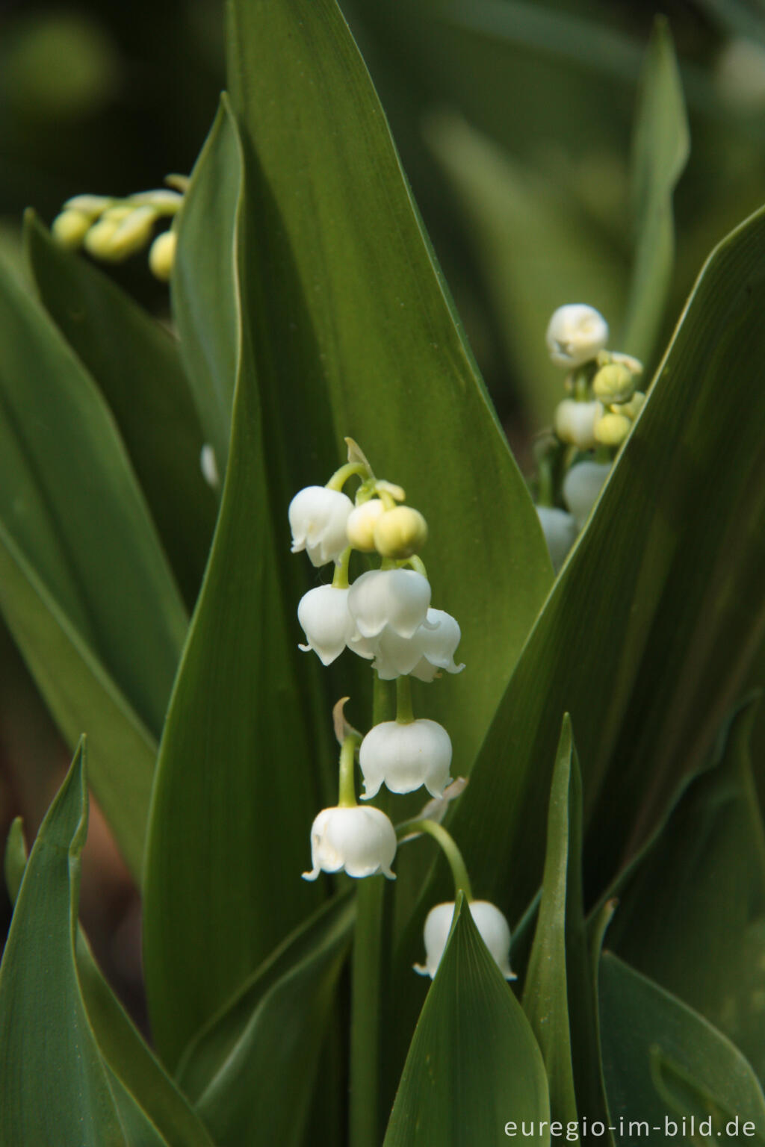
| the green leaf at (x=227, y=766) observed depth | 0.15 m |
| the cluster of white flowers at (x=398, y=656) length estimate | 0.04 m |
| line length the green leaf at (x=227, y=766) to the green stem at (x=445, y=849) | 0.03 m |
